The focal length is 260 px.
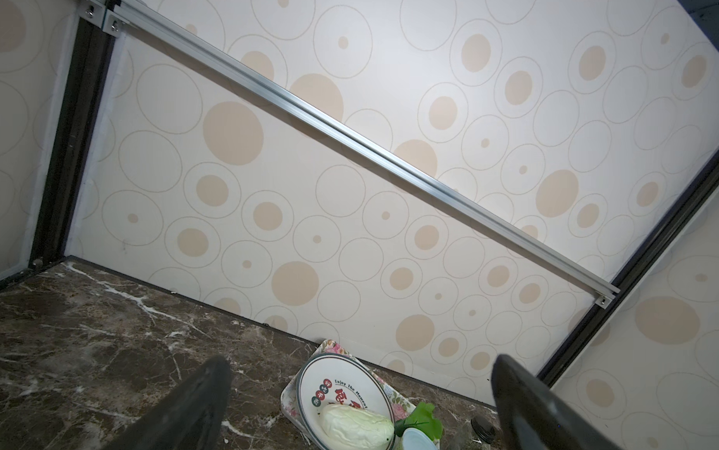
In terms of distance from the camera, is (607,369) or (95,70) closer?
(95,70)

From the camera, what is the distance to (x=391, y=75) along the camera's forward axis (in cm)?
48.5

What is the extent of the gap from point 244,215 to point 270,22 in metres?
0.33

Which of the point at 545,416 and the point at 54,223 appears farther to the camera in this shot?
the point at 54,223

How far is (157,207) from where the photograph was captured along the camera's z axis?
19.64 inches

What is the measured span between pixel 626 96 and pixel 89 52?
3.291ft

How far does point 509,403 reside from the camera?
84 millimetres

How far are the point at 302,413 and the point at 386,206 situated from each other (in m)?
0.38

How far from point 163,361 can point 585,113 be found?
905 millimetres

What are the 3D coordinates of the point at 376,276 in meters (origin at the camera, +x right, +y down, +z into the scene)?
(0.040, 0.114, 0.619)

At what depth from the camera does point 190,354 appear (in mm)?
432

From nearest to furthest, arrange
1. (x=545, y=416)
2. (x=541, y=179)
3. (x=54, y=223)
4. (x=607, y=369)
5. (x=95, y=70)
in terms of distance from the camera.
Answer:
(x=545, y=416), (x=95, y=70), (x=54, y=223), (x=541, y=179), (x=607, y=369)

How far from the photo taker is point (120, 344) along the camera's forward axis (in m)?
0.39

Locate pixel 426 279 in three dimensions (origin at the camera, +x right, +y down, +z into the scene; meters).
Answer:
(0.163, 0.125, 0.640)

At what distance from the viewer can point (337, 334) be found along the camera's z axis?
0.65 meters

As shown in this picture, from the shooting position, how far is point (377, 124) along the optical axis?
50.9cm

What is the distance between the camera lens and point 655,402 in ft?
1.90

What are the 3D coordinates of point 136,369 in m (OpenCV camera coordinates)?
(-0.322, 0.195, 0.373)

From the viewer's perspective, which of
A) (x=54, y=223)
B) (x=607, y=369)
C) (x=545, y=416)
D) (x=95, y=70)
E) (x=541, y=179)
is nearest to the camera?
(x=545, y=416)

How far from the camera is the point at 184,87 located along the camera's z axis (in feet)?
1.47

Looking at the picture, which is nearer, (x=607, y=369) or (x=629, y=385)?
(x=629, y=385)

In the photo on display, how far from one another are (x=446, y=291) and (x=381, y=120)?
1.363ft

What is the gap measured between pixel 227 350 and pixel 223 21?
53.1cm
